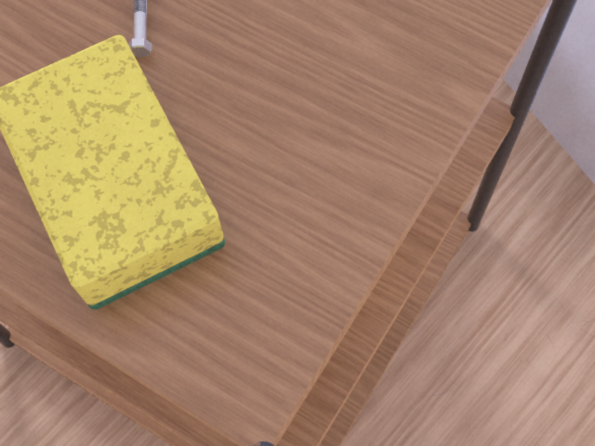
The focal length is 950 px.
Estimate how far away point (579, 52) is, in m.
0.759
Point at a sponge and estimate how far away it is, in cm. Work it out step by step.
Position in the image: (107, 173)
Edges: (53, 64), (159, 278)
Size in pixels = √((159 − 53)² + (278 − 64)²) = 239 px
Actual size ≈ 9.9 cm
Depth = focal length × actual size ÷ size in pixels = 950 × 9.9 ÷ 239 = 39.4 cm
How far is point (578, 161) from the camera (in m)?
0.859
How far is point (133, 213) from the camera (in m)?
0.370
